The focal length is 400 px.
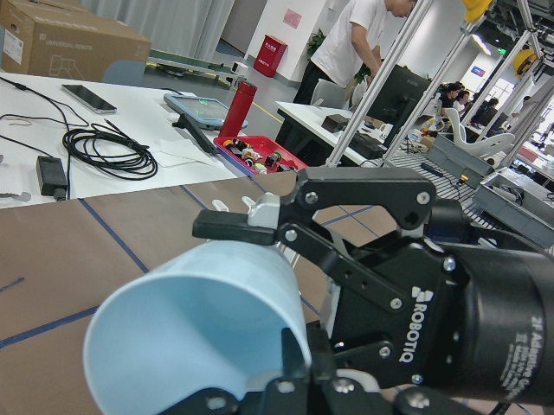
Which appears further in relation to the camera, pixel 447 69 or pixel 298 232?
pixel 447 69

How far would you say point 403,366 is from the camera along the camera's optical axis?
0.646 feet

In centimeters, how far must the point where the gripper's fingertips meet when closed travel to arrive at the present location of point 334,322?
3.3

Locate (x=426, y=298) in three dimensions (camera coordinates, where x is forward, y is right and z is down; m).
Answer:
(0.185, 0.068, 0.041)

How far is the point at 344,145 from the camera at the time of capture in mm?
1404

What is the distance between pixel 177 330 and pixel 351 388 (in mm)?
105

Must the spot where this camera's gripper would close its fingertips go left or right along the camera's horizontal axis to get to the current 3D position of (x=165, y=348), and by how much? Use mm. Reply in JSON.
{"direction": "left", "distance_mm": 64}

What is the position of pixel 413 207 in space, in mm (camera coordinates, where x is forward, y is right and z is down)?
(176, 59, -1)

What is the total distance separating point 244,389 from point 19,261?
0.520 m

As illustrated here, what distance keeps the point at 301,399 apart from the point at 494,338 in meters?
0.101

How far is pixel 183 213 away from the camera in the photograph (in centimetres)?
83.5

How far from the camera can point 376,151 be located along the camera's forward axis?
2076mm

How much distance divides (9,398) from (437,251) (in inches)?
18.22

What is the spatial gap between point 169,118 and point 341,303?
1336mm

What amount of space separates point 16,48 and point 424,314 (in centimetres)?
308.0

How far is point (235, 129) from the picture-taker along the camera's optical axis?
141.6 centimetres

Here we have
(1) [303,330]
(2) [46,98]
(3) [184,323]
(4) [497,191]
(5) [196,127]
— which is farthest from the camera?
(4) [497,191]

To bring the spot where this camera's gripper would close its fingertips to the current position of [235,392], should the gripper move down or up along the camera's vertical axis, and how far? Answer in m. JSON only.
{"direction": "down", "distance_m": 0.024}

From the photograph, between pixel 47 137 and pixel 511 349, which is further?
pixel 47 137

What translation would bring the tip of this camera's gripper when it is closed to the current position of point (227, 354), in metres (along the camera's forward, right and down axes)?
(0.037, -0.038, 0.014)

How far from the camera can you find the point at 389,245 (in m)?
0.188

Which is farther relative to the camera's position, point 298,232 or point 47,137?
point 47,137

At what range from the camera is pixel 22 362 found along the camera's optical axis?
45.4 centimetres

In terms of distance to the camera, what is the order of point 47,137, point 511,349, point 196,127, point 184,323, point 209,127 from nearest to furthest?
1. point 511,349
2. point 184,323
3. point 47,137
4. point 196,127
5. point 209,127

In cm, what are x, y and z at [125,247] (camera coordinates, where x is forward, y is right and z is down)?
(67.9, -25.9, 6.5)

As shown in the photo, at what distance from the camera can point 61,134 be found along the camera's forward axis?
3.342 ft

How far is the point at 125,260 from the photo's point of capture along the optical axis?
65.4cm
